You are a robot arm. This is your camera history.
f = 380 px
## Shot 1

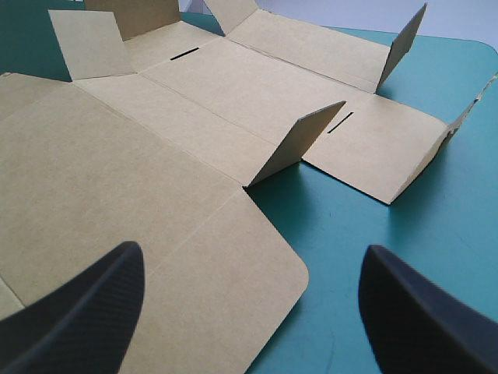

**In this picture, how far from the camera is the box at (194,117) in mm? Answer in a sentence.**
It's 469 millimeters away.

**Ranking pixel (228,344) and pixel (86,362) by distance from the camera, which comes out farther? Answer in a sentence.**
My answer is pixel (228,344).

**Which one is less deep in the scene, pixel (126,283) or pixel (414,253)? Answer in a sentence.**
Pixel (126,283) is nearer.

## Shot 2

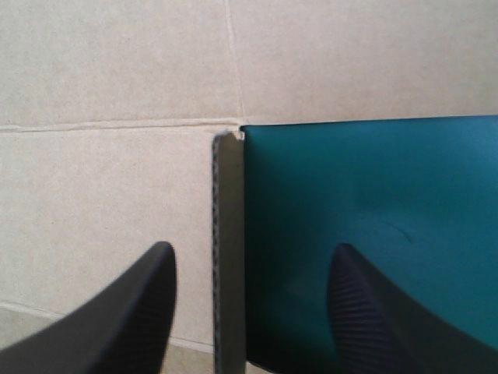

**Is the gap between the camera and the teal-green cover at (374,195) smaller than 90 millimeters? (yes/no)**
no

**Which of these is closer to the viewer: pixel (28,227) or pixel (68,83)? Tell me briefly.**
pixel (68,83)

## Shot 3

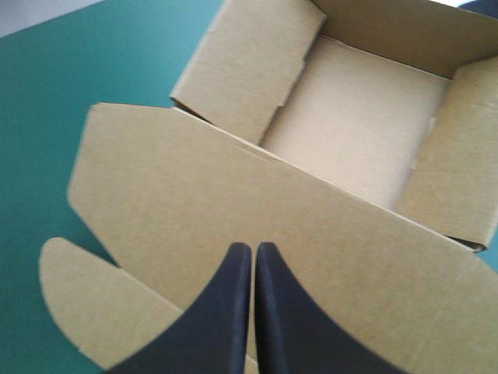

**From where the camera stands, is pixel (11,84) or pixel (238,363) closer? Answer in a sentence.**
That's pixel (238,363).

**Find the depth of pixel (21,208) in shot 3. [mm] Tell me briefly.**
About 483 millimeters.

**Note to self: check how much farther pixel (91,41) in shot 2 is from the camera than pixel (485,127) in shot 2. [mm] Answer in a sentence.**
It's 54 millimeters deeper.

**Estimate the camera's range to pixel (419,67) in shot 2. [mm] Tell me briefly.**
134 millimeters.

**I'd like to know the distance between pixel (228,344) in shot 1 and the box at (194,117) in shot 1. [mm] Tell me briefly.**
Looks like 286 millimeters.

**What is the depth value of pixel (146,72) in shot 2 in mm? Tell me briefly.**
Roughly 177 millimeters from the viewpoint.

